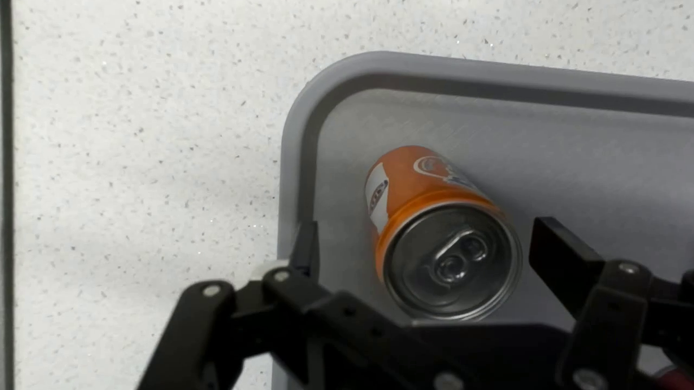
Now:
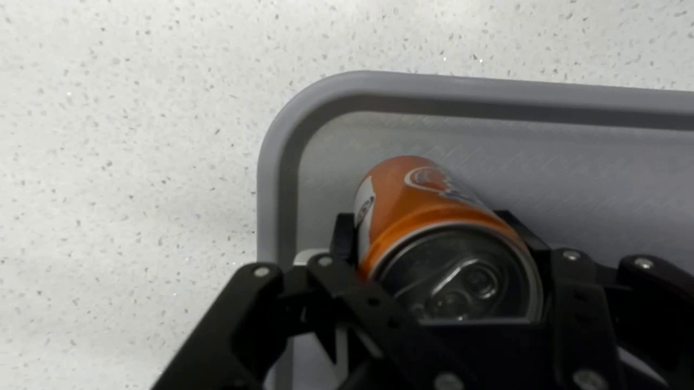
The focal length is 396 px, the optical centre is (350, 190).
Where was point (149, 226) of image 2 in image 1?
[177, 189]
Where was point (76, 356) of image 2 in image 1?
[106, 307]
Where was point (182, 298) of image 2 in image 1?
[206, 256]
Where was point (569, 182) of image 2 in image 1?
[565, 160]
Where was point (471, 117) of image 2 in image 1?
[479, 98]
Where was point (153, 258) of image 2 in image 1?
[180, 219]
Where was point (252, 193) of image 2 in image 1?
[274, 161]
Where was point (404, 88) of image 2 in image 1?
[420, 68]
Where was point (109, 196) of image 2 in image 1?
[140, 161]
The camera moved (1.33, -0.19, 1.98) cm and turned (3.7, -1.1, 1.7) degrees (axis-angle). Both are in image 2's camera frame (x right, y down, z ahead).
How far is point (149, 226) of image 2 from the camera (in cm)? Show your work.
Match in image 1: (177, 189)
Lens distortion: small
Corrected for the turn = (177, 189) rotated by (-3.7, 1.1, -1.7) degrees = (186, 220)
Parallax in x = 186 - 149 = 37 px
Pixels from centre = 186 - 350 = -164 px
Depth = (focal length * move right - pixels from centre * move ahead) / parallax = (396 * 1.33 - (-164) * 1.98) / 37 = (526.68 - (-324.72)) / 37 = 851.4 / 37 = 23.0 cm
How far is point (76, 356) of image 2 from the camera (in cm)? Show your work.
Match in image 1: (106, 307)
Lens distortion: small
Corrected for the turn = (106, 307) rotated by (-3.7, 1.1, -1.7) degrees = (115, 341)
Parallax in x = 115 - 76 = 39 px
Pixels from centre = 115 - 350 = -235 px
Depth = (focal length * move right - pixels from centre * move ahead) / parallax = (396 * 1.33 - (-235) * 1.98) / 39 = (526.68 - (-465.3)) / 39 = 991.98 / 39 = 25.4 cm
